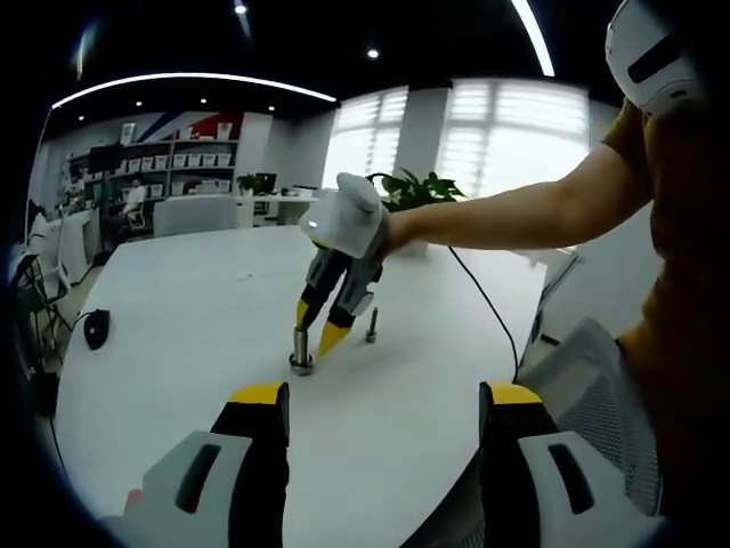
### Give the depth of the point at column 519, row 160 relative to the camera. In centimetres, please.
192.2

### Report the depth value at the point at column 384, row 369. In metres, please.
0.343

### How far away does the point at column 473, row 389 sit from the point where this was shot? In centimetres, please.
32.0

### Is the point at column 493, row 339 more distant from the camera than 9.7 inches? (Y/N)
Y

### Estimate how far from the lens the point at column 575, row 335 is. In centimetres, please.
25.9

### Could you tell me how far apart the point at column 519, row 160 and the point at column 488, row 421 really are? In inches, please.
104.3

